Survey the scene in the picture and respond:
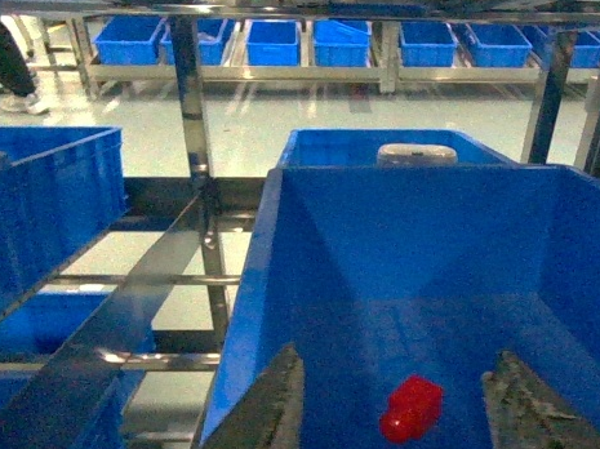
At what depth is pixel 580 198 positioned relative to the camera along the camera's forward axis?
1.775ft

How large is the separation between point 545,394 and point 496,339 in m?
0.511

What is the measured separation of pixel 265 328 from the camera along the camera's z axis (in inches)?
11.87

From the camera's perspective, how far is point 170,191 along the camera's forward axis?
3.557ft

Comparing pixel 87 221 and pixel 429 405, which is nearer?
pixel 429 405

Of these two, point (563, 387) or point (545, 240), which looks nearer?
point (563, 387)

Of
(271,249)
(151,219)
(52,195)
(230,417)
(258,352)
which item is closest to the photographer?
(230,417)

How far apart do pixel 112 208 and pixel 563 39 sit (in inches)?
35.05

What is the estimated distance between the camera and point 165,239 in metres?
0.784

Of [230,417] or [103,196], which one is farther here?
[103,196]

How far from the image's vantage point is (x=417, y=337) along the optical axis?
55.8 centimetres

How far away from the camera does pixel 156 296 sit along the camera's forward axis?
0.726 meters

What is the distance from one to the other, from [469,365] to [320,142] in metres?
0.610

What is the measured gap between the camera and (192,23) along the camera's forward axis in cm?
91.5

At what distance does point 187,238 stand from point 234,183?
0.202 m

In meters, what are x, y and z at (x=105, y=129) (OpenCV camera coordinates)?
(-0.376, -0.184, 1.054)

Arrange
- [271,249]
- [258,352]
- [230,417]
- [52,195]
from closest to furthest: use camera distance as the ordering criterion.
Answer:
[230,417], [258,352], [271,249], [52,195]

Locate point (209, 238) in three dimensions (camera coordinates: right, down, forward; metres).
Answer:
(-0.179, 0.029, 1.069)

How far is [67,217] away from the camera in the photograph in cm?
84.4

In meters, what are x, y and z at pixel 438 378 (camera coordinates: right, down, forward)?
(0.136, 0.152, 0.493)

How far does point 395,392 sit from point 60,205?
611 millimetres

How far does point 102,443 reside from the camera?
3.014 feet
